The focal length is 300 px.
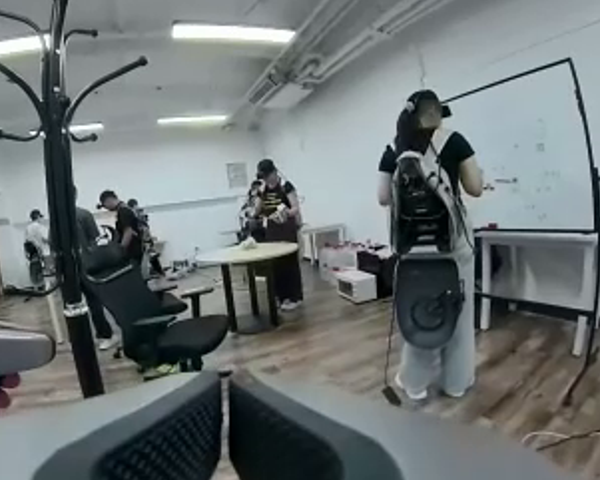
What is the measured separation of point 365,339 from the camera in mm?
2434

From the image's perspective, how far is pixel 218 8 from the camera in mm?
2919

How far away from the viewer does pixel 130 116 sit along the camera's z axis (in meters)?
4.504

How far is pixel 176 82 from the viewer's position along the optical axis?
167.01 inches

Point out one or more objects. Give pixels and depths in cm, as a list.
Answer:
- black coat stand [58, 162]: 46.3 cm

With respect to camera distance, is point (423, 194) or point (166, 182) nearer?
point (423, 194)

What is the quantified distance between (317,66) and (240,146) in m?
2.407

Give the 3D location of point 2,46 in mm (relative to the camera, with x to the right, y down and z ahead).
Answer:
(-2334, -1627, 1430)

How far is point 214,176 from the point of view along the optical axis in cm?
542.6

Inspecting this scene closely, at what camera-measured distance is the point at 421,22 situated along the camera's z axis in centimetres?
279.6

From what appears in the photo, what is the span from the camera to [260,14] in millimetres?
3201

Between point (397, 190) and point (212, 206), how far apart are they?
4618 millimetres

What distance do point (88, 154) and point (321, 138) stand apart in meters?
4.156

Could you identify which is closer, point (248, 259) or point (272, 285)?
point (248, 259)

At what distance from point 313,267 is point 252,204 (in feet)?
7.767

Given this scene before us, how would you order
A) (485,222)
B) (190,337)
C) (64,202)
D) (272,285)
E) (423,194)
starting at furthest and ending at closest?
(272,285), (485,222), (190,337), (423,194), (64,202)

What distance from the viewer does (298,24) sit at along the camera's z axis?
355.1 centimetres

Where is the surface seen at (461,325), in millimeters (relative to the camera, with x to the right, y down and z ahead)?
(824, 427, 1485)
